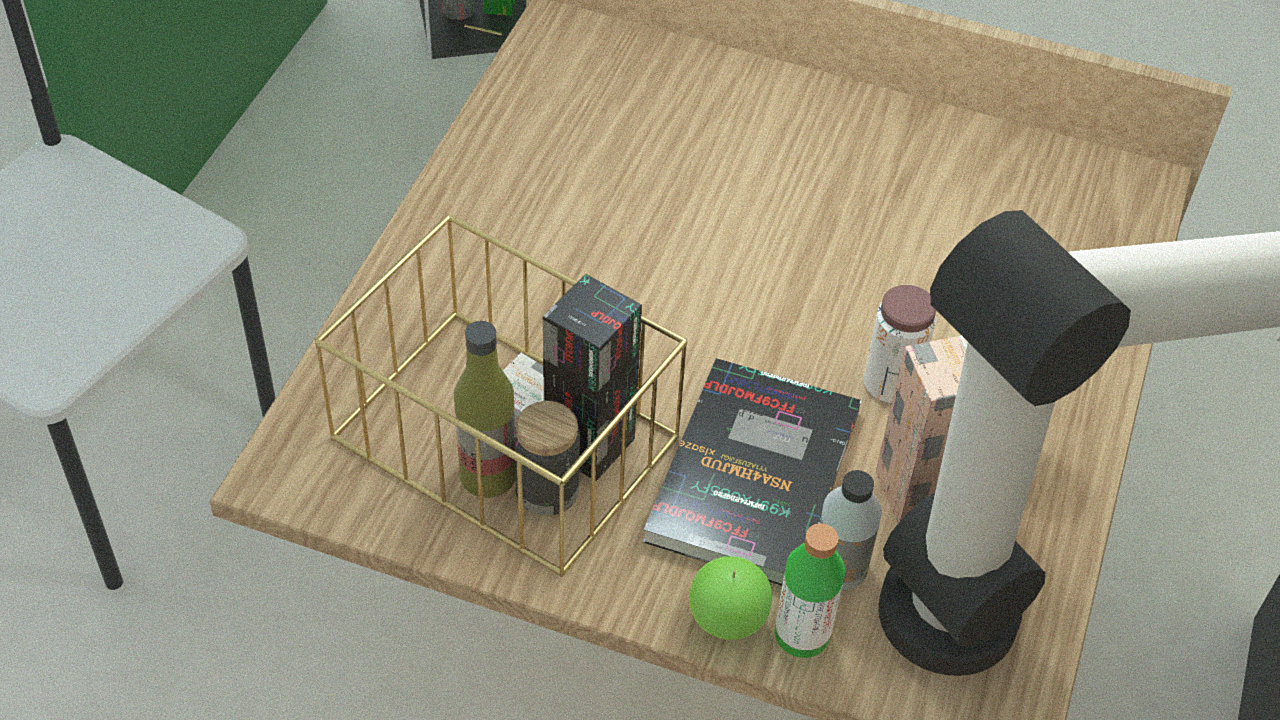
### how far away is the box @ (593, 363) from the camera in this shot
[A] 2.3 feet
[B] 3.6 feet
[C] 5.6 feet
[C]

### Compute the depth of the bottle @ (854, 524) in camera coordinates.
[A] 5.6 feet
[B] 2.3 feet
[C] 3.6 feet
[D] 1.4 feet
[A]

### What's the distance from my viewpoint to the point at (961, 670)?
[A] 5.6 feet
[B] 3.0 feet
[A]

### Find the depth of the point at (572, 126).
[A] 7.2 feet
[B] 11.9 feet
[A]

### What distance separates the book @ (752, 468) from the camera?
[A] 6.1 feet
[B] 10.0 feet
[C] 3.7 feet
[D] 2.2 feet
[A]

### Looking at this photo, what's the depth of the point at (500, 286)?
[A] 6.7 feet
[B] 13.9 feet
[A]

